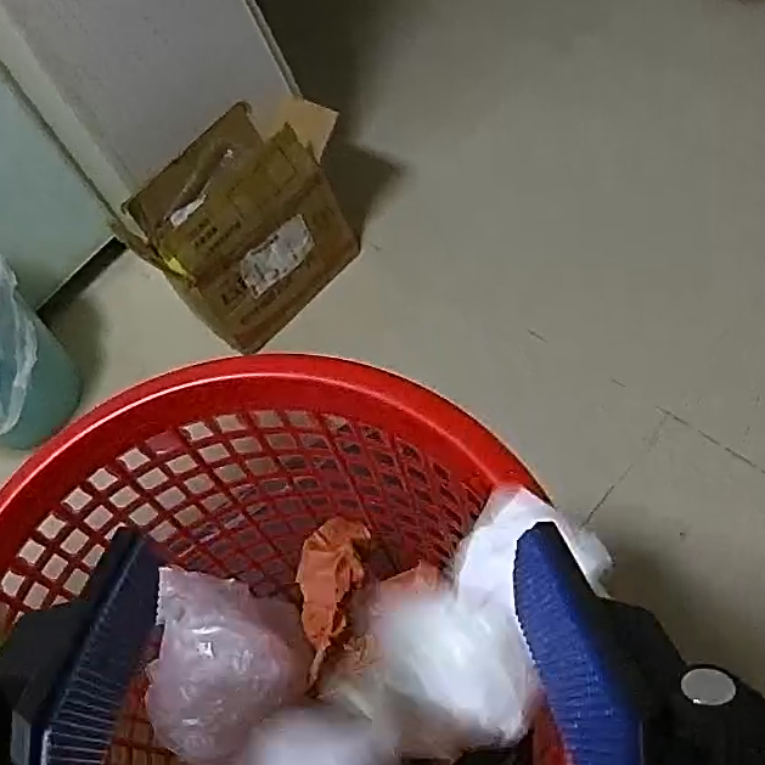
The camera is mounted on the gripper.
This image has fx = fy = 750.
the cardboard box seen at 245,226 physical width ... 294 mm
